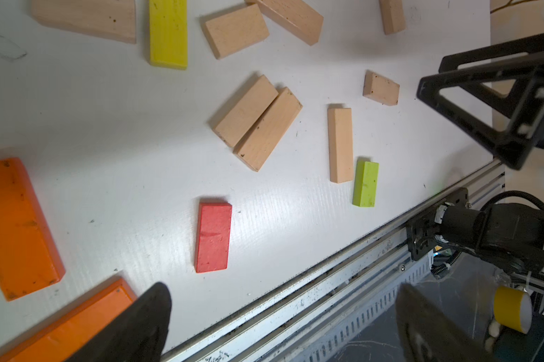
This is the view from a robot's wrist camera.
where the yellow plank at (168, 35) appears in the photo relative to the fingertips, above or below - Above.
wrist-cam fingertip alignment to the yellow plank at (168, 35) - 9.4 cm left / 8.8 cm up.
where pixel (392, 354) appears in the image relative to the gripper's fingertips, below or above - Below.
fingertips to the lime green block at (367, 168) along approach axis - 22.0 cm.
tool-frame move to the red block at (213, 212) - 6.6 cm left / 5.1 cm down / 11.5 cm forward.
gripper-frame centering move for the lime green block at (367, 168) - 11.6 cm right / 6.4 cm down.
